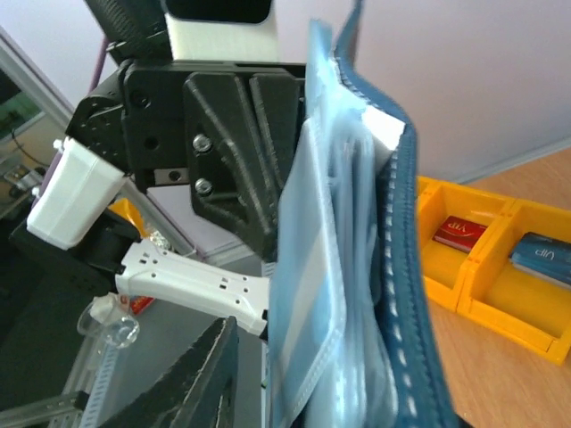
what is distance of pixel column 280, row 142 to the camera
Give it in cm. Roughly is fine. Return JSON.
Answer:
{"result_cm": 13}
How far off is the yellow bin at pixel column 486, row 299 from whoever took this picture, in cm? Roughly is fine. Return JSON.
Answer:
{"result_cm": 49}
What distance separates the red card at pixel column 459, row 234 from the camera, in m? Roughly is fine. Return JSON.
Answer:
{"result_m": 0.56}
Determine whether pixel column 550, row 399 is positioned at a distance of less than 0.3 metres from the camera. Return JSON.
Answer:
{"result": false}
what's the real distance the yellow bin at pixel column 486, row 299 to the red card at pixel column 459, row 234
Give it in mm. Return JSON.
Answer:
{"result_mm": 115}
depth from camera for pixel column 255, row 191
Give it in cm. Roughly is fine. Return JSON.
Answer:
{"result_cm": 11}
